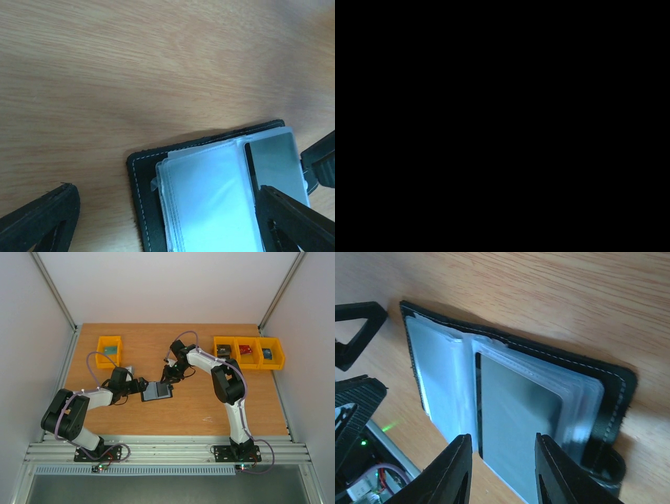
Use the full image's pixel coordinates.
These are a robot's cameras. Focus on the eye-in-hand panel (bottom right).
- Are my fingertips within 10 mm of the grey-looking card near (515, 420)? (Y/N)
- N
